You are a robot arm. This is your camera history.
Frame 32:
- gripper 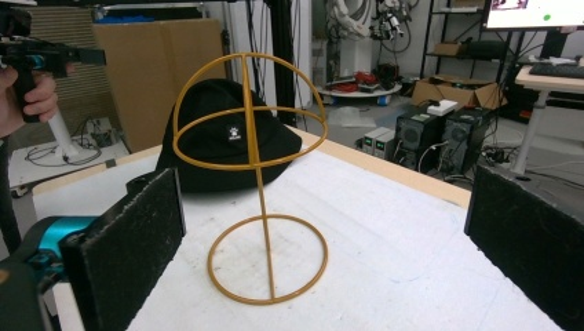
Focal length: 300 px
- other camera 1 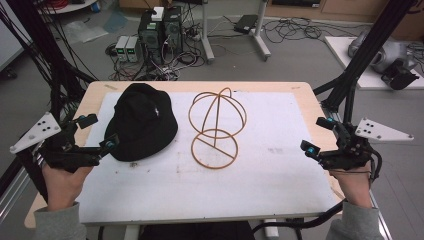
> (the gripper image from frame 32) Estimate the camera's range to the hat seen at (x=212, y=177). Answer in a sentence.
In camera coordinates, the hat seen at (x=212, y=177) has a depth of 51.4 cm.
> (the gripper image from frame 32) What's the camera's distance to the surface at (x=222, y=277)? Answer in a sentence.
Along the camera's viewing axis, the surface at (x=222, y=277) is 37.1 cm out.
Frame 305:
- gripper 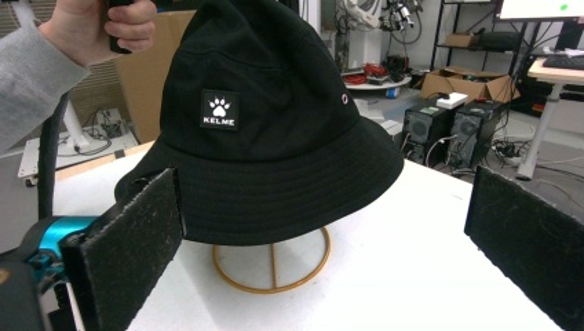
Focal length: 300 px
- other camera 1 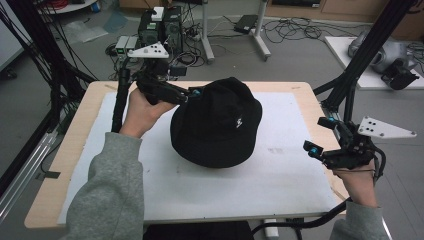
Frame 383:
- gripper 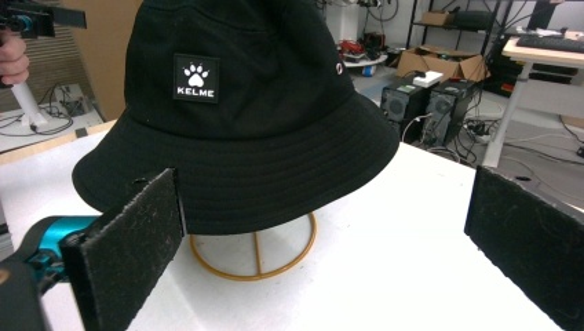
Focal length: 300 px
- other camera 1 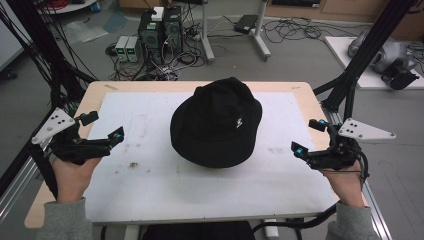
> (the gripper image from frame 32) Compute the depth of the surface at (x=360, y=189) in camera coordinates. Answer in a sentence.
The distance from the camera to the surface at (x=360, y=189) comes out to 53.0 cm.
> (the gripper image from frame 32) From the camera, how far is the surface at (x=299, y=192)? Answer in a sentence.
The estimated depth of the surface at (x=299, y=192) from the camera is 53.0 cm.
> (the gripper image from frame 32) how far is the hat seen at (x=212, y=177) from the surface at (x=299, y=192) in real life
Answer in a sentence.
The surface at (x=299, y=192) and the hat seen at (x=212, y=177) sit about 15.3 cm from each other.
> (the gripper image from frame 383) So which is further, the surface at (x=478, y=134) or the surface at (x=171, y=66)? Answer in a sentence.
Of the surface at (x=478, y=134) and the surface at (x=171, y=66), the one farther from the camera is the surface at (x=478, y=134).
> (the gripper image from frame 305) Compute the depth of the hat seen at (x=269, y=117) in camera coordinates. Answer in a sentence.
The scene depth at the hat seen at (x=269, y=117) is 25.2 cm.
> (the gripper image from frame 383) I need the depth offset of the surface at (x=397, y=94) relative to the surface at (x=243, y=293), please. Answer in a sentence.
The surface at (x=397, y=94) is farther from the camera than the surface at (x=243, y=293) by 131.2 cm.
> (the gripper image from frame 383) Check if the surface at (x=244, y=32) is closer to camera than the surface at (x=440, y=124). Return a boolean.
True
